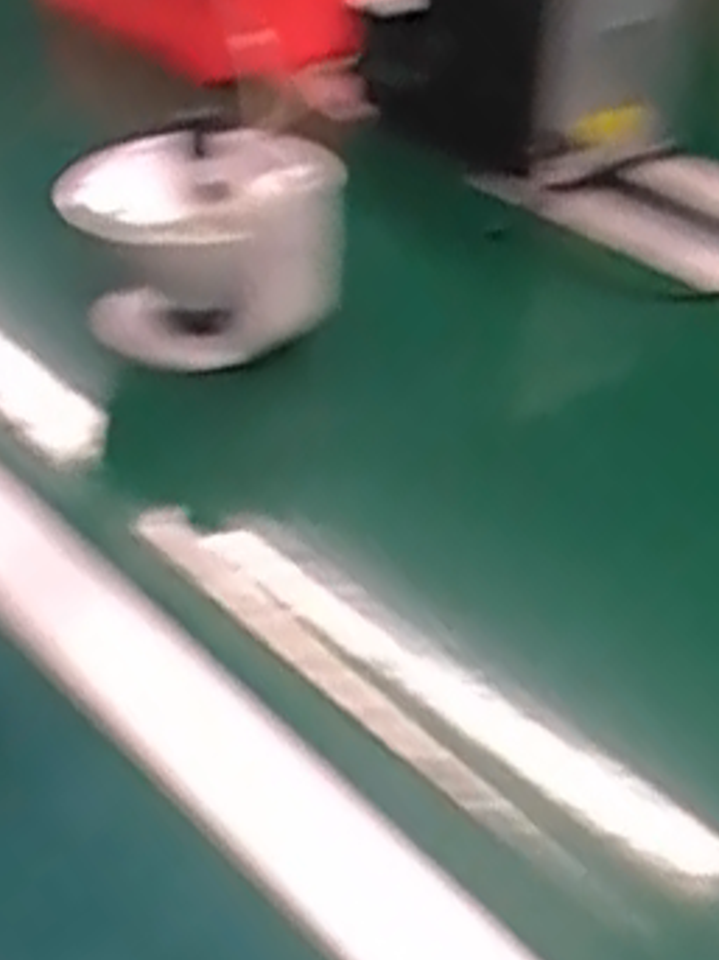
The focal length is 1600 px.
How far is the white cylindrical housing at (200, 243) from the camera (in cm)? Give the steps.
Edges: (52, 203), (345, 205)
Actual size ≈ 14.2 cm
Size in the image = sqrt((345 - 52)^2 + (205 - 203)^2) = 293 px
Depth = focal length * actual size / size in the image = 1600 * 14.2 / 293 = 77.5 cm
